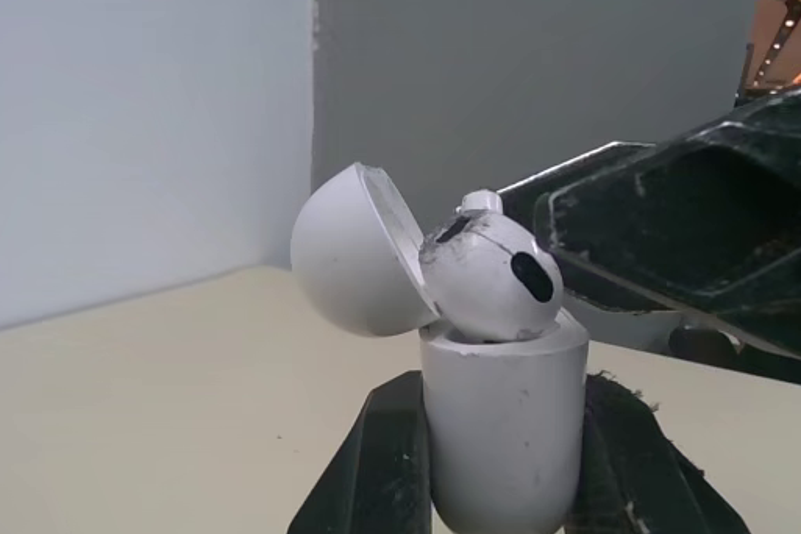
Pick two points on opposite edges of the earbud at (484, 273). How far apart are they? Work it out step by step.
Physical size ≈ 1.7 cm
Endpoints: (443, 225), (538, 335)
Size in the image = √((538 - 443)² + (335 - 225)²) = 145 px
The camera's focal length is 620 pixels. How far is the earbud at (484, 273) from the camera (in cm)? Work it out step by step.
Distance = focal length · physical size / size in the image = 620 · 1.7 / 145 = 7.3 cm
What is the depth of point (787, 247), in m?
0.062
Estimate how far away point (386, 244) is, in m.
0.067
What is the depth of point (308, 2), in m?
0.745
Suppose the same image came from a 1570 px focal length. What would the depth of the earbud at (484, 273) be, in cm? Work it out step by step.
Distance = focal length · physical size / size in the image = 1570 · 1.7 / 145 = 18.4 cm
